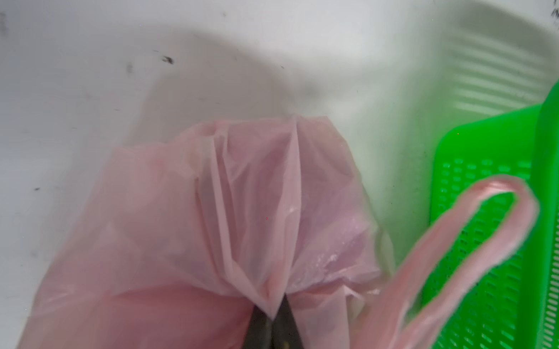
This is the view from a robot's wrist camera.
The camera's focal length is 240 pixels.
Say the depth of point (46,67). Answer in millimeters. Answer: Approximately 128 millimeters.
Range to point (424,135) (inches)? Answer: Approximately 9.5 inches.
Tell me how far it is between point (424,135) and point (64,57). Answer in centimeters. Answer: Approximately 28.9 centimeters.
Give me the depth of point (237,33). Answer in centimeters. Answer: Approximately 16.4 centimeters.
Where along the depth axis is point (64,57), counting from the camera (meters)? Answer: Approximately 0.130 meters.
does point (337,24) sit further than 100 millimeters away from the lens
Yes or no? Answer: Yes.
